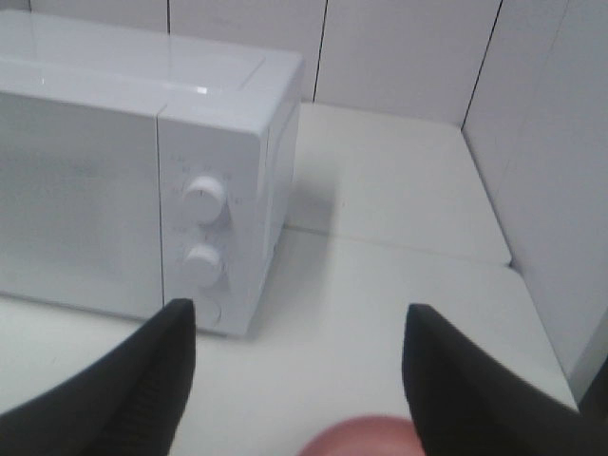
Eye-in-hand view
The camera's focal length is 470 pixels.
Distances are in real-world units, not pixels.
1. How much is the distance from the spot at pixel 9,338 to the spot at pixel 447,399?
16.8 inches
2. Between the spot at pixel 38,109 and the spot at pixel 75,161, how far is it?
1.7 inches
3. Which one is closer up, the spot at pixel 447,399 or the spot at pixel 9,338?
the spot at pixel 447,399
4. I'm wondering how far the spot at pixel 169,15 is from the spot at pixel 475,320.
28.3 inches
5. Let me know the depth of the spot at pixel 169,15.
33.4 inches
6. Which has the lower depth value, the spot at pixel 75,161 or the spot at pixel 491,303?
the spot at pixel 75,161
